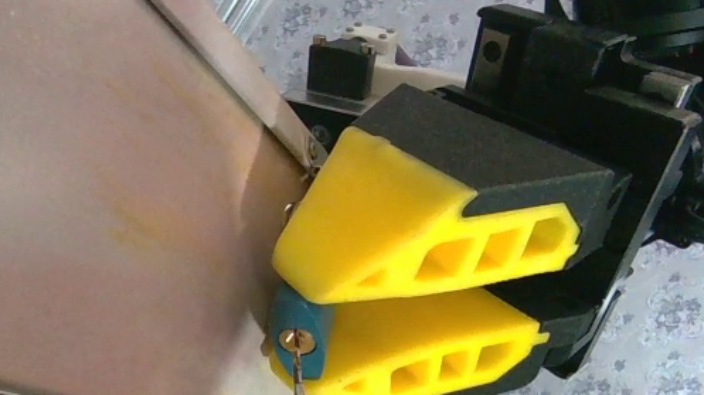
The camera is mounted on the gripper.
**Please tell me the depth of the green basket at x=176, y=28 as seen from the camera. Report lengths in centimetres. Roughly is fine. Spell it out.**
No green basket in this image

**Tell me the distance from the viewpoint to the padlock at x=298, y=319. Report lengths in centimetres. Roughly is fine. Spell it out.**
Twelve centimetres

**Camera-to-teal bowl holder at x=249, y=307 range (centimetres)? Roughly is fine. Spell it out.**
Can't see any teal bowl holder

